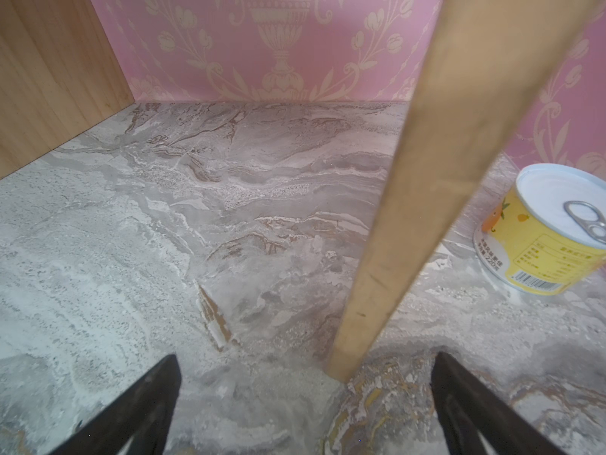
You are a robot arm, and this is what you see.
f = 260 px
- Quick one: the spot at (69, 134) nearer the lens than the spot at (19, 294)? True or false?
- False.
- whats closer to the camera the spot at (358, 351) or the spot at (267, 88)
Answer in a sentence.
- The spot at (358, 351) is closer.
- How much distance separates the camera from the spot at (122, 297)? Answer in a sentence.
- Its depth is about 19.3 cm.
